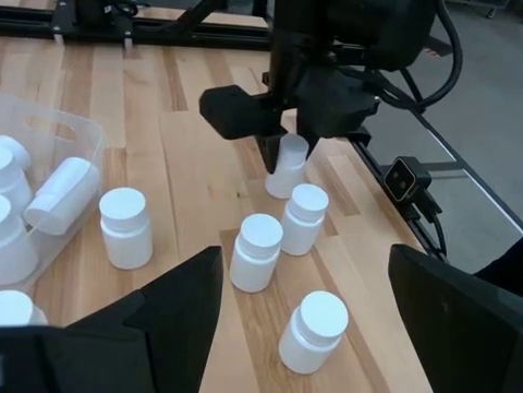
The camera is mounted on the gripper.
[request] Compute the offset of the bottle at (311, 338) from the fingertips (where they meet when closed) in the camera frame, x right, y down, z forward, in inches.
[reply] (0.5, 3.1, 5.5)
